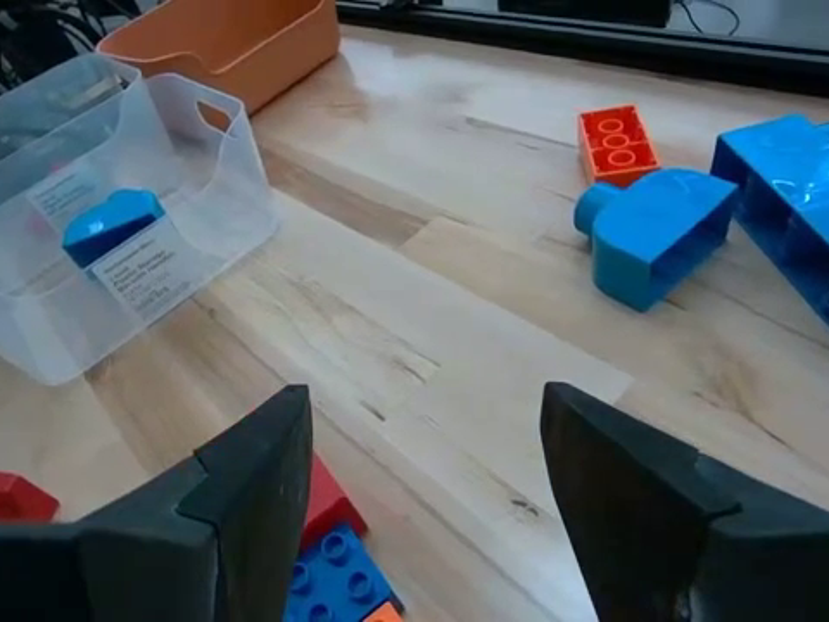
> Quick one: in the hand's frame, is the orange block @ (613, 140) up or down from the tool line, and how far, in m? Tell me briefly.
Move the gripper 0.037 metres up.
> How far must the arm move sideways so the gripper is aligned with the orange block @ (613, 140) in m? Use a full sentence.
The off-center distance of the orange block @ (613, 140) from the gripper centerline is 0.123 metres right.
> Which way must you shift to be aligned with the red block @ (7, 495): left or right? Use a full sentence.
Compared with the jaws, the red block @ (7, 495) is off to the left.
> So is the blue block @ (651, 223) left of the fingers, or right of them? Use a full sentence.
With the gripper as reference, the blue block @ (651, 223) sits to the right.
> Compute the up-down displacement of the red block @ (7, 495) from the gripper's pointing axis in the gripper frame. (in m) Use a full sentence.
Measured in the wrist cam image, the red block @ (7, 495)'s vertical distance from the end effector's aim line is 0.103 metres down.
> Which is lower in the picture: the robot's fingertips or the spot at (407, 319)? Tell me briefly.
The robot's fingertips are lower in the picture.
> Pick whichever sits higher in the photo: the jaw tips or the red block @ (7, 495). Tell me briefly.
In the photo, the jaw tips appear higher than the red block @ (7, 495).
